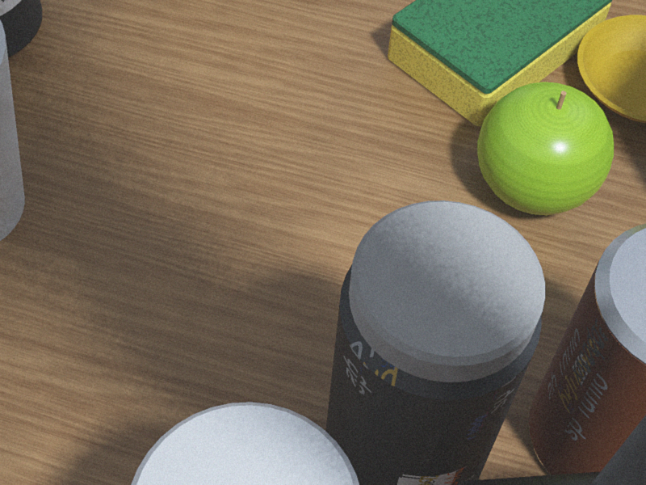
Which is at less depth: pixel (590, 407) or pixel (288, 453)?
Answer: Pixel (288, 453).
I need to know: is the jar at (432, 343) over 24 centimetres from the camera?
Answer: Yes.
please estimate depth for pixel (576, 373)
Answer: 39.4 centimetres.
distance camera pixel (467, 473)
Answer: 39.8 centimetres.
How far does the jar at (432, 343) sit from pixel (288, 453)?
Answer: 5.5 centimetres.
